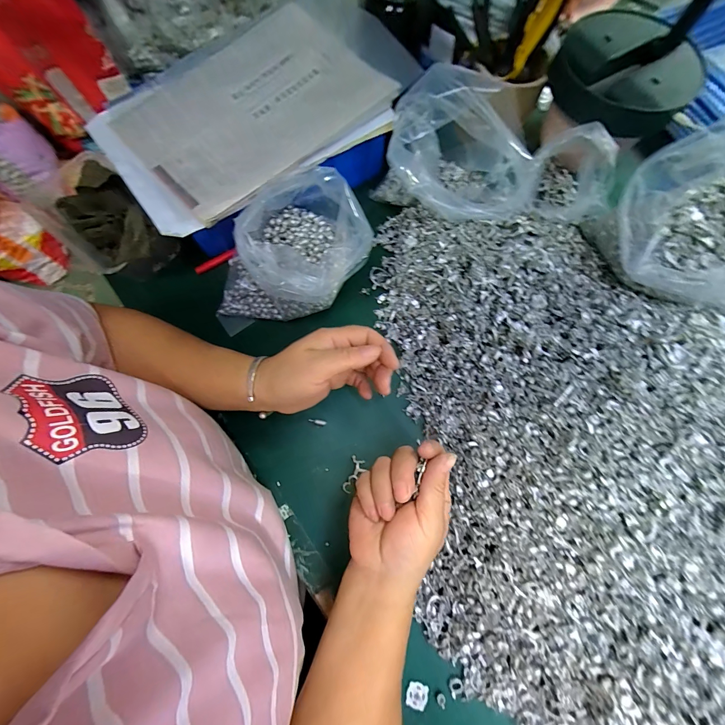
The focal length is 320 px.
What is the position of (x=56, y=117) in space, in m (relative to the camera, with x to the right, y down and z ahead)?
(-1.243, -0.996, 1.303)

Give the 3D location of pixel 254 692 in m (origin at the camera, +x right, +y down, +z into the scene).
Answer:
(-0.059, 0.182, 0.176)

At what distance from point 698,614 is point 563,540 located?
3.39 inches

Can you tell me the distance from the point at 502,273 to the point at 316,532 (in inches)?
12.91

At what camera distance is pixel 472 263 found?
1.115ft

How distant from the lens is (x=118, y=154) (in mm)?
357

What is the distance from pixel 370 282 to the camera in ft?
1.376

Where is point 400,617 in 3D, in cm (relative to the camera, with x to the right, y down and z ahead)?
(2.9, 19.0, 23.8)

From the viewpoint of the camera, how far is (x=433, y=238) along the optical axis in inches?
15.48

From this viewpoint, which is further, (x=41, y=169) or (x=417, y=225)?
(x=41, y=169)

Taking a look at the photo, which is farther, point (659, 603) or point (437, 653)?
point (437, 653)

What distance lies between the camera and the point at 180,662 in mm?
154

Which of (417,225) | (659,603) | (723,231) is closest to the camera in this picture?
(659,603)

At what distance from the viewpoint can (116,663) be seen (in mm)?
139

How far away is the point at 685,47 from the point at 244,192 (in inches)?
20.73

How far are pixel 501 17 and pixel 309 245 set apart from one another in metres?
0.410

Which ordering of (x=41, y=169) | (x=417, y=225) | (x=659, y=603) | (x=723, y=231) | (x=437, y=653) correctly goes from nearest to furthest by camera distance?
1. (x=659, y=603)
2. (x=723, y=231)
3. (x=437, y=653)
4. (x=417, y=225)
5. (x=41, y=169)

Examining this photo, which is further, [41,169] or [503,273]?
[41,169]

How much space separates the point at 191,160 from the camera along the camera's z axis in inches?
13.90

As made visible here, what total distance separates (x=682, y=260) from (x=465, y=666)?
16.01 inches

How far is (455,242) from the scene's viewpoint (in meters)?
0.362

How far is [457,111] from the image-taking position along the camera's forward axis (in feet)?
1.036

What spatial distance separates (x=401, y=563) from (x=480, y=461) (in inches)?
4.96
